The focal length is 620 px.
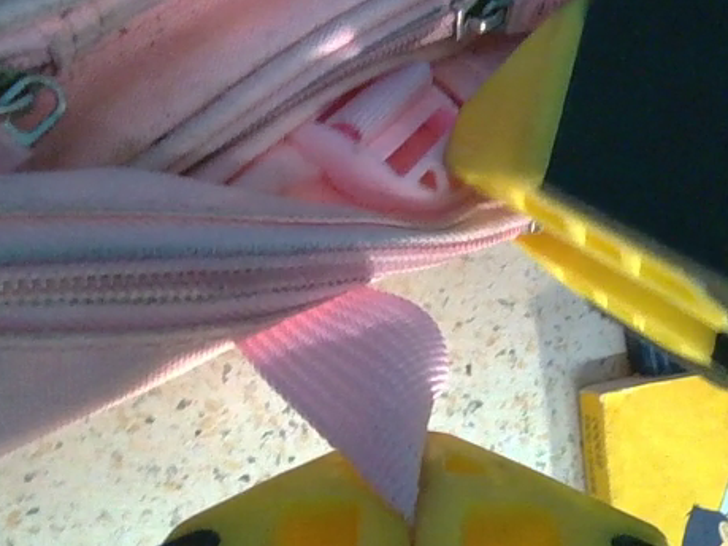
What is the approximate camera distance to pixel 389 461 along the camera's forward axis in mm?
81

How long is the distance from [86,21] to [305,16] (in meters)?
0.038

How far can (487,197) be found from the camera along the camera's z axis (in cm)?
12.5

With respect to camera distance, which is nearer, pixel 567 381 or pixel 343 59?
pixel 343 59

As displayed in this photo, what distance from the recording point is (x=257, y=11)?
0.380ft

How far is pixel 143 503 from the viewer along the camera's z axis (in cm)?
16.4

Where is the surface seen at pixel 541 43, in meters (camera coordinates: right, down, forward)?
(0.029, -0.038, 0.098)

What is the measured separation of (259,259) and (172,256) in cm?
1.4

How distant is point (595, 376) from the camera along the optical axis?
22.0 cm

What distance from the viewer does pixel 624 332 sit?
22.6 cm

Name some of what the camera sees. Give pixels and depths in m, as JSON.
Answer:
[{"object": "pink strap", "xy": [357, 369], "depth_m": 0.101}]

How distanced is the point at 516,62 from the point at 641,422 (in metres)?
0.155

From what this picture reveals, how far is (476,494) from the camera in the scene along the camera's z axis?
7.2 centimetres

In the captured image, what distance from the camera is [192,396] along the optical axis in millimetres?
170

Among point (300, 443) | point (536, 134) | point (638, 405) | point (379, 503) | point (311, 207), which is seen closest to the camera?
point (379, 503)

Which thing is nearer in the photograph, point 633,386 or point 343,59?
point 343,59

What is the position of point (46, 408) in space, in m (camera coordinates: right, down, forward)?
(-0.052, 0.022, 0.105)
